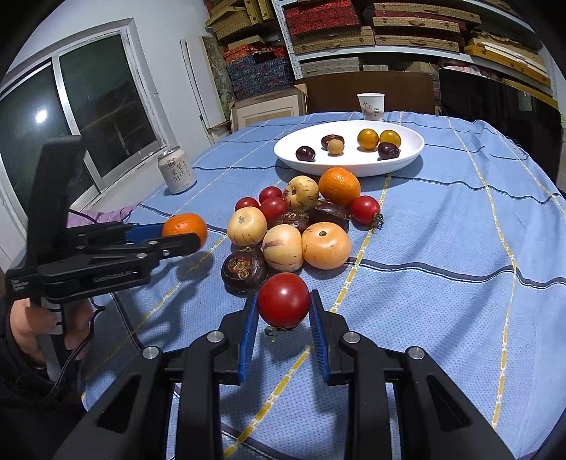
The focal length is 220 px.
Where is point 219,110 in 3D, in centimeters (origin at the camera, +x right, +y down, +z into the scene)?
(-52.0, -105.5, 146.9)

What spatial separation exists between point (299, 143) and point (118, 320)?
41.5cm

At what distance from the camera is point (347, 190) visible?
215 millimetres

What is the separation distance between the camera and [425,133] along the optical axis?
38.2 cm

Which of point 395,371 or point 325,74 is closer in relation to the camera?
point 395,371

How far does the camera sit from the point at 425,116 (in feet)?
1.568

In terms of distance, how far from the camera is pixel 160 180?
1.248 m

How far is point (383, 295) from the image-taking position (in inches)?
5.85

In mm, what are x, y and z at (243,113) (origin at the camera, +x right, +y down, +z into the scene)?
(-314, -983, 1443)

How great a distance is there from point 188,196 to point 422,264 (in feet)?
1.306

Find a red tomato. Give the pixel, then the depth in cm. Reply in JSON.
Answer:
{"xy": [283, 300], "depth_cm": 10.8}

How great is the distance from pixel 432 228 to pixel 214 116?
68.82 inches

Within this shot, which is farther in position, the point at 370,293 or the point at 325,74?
the point at 325,74

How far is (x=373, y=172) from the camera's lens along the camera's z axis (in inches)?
9.80

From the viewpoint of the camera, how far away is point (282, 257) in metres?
0.170

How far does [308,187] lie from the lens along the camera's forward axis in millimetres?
230

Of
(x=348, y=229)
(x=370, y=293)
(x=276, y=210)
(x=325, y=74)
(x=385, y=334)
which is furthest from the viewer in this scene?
(x=325, y=74)

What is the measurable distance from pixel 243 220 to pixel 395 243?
150mm
